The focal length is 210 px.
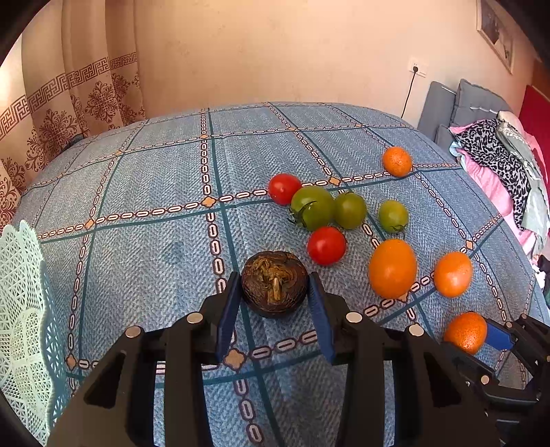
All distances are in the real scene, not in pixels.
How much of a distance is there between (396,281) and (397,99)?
1.37 m

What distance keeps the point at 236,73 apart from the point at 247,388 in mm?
1044

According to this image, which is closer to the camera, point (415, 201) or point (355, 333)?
point (355, 333)

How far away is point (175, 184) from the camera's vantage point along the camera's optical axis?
0.19m

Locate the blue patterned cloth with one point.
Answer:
(144, 247)

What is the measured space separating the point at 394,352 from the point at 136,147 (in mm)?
333

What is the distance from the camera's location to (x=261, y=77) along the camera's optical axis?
0.81 metres

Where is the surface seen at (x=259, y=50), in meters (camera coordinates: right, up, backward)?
(-0.057, 0.780, -0.704)

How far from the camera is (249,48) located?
690 millimetres

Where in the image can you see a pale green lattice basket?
[21, 309]

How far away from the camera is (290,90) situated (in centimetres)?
88.2

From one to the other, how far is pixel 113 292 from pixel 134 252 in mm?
37

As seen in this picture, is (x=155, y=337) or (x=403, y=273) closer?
(x=155, y=337)

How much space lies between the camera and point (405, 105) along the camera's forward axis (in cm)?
100.5

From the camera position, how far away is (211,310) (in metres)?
0.09

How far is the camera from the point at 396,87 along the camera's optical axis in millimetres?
905

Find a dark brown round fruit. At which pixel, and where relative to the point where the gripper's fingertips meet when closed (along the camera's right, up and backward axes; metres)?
[274,283], offset (0.001, 0.006, 0.028)

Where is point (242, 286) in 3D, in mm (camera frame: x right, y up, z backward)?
(-17, -34, -113)

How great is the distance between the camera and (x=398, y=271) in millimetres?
114
